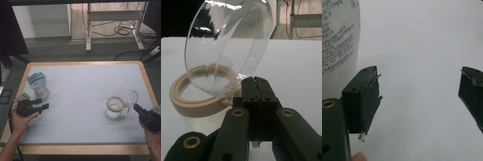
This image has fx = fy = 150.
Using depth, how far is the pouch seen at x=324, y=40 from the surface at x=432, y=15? 0.310 m.
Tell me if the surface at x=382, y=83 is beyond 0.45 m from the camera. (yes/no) No.
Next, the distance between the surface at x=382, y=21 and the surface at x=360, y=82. 0.218 m.
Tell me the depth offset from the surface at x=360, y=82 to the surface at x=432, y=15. 0.261 m.
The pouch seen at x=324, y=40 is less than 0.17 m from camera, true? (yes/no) Yes.
